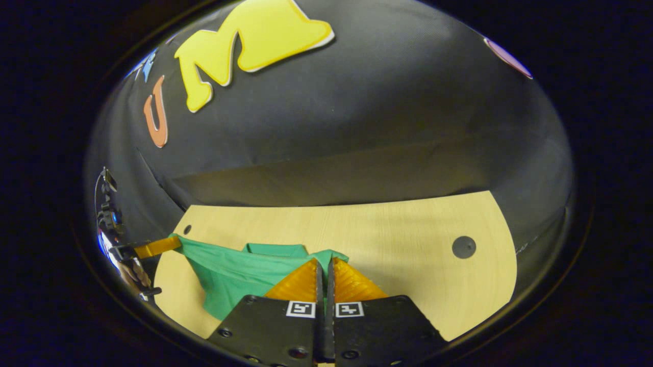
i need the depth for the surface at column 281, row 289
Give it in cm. 9
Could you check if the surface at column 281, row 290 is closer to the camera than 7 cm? no
